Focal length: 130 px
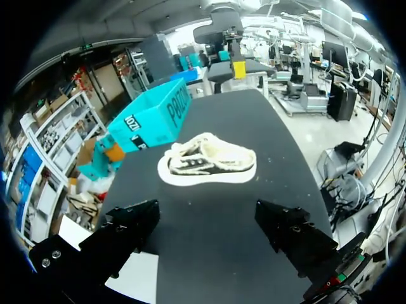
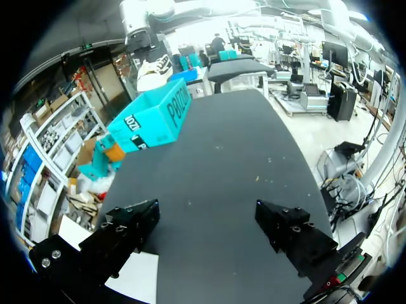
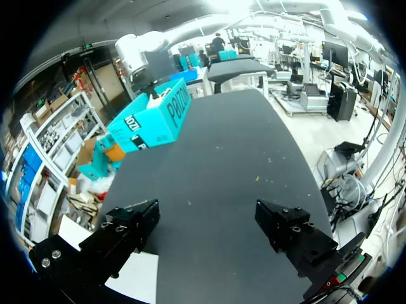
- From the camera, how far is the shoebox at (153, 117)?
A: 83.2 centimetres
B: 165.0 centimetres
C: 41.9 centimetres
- C
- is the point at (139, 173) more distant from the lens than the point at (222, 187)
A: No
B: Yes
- B
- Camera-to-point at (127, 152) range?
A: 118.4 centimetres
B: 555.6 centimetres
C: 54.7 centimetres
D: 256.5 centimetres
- C
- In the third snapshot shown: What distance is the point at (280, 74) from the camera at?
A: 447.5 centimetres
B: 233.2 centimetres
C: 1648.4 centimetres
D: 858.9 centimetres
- B
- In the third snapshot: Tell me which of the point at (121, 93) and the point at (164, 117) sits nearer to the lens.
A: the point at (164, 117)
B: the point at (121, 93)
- A
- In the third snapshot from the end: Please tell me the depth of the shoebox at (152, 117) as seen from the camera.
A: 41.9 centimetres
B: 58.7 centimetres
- A
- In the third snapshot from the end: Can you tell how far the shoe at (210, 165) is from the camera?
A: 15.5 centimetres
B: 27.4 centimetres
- B
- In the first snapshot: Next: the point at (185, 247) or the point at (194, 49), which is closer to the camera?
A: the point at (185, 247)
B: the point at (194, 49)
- A
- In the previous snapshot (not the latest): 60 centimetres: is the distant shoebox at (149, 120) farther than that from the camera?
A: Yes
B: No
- B
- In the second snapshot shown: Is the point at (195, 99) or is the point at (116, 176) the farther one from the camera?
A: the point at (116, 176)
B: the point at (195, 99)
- B
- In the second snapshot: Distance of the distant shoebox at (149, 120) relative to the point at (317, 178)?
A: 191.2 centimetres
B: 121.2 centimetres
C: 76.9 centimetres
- B
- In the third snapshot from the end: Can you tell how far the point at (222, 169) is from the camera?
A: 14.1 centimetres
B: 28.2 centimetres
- B
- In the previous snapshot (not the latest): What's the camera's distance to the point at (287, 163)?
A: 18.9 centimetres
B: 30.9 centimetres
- B
